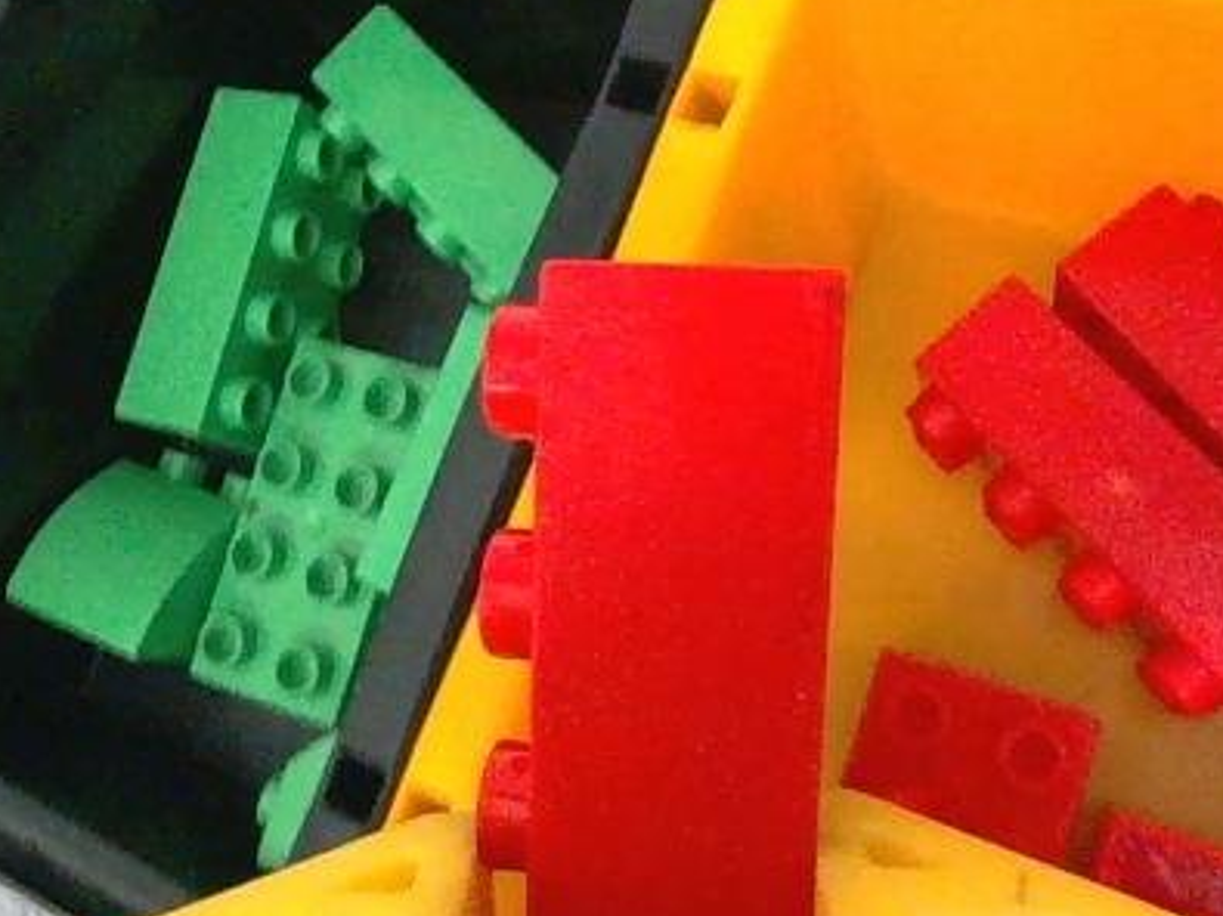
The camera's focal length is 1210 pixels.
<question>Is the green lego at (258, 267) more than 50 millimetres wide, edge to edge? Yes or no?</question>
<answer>No</answer>
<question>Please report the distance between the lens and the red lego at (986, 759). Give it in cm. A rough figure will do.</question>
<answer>17 centimetres</answer>
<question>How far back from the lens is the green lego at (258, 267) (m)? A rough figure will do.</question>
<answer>0.22 metres</answer>
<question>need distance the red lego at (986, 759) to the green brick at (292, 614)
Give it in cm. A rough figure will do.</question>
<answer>12 centimetres</answer>
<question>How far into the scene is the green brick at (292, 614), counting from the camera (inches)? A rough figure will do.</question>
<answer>8 inches</answer>
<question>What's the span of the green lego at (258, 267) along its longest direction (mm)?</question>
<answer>64 millimetres</answer>
